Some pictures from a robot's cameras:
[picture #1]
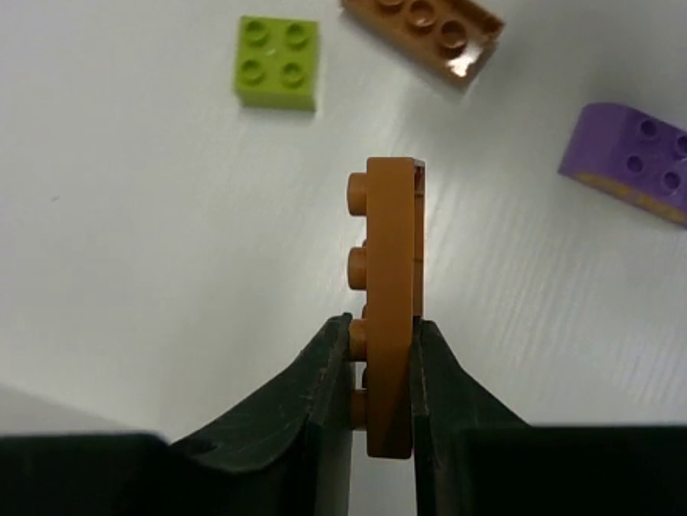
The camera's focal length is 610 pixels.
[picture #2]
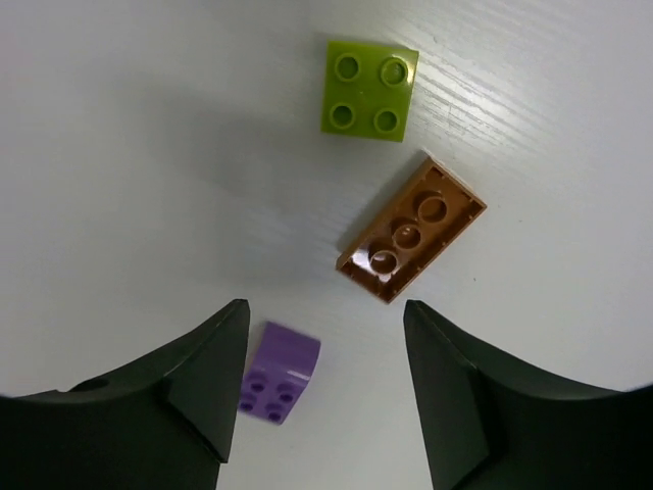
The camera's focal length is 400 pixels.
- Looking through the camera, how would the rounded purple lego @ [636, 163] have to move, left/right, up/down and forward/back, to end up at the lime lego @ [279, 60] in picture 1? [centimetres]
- left: 14.3 centimetres, up: 4.1 centimetres, back: 0.1 centimetres
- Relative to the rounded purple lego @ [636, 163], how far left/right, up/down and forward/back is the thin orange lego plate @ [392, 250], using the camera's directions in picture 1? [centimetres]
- left: 9.4 centimetres, down: 3.6 centimetres, back: 12.0 centimetres
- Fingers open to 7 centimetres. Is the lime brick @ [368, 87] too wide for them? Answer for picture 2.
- nope
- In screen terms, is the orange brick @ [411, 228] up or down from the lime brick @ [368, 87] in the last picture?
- down
